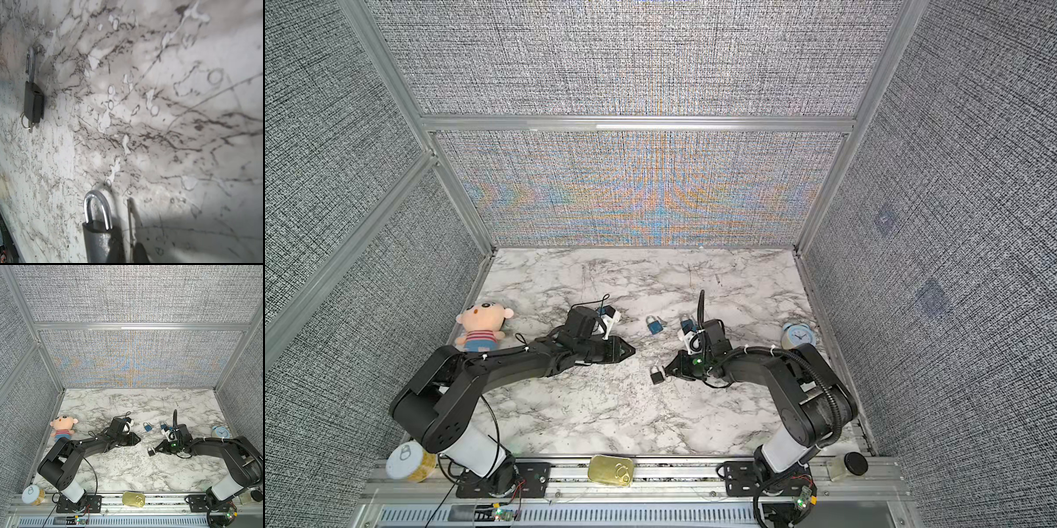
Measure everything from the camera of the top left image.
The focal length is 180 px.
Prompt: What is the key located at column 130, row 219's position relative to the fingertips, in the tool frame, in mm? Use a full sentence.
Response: Getting the fingertips onto the key located at column 130, row 219 requires moving 3 millimeters right, 6 millimeters up and 16 millimeters forward.

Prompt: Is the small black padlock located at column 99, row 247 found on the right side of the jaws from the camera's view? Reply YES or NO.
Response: NO.

